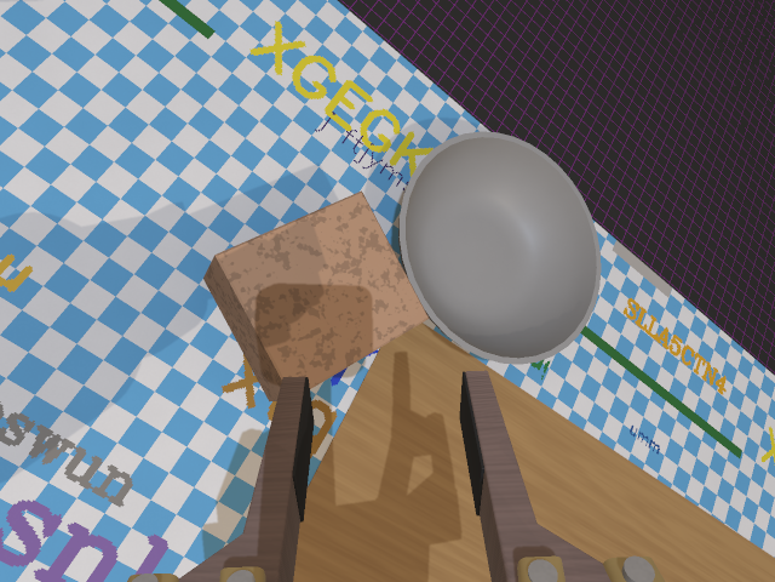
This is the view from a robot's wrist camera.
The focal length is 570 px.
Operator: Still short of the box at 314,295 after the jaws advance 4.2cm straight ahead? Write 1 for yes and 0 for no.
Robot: 1
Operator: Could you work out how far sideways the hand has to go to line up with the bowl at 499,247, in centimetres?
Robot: Around 6cm right.
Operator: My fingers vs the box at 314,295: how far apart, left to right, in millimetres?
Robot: About 26mm left, I think.
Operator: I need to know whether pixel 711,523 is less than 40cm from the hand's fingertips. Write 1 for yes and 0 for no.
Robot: 1
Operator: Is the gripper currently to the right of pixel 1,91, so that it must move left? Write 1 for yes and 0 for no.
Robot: 1
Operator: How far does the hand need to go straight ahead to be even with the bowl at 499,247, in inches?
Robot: 7in.
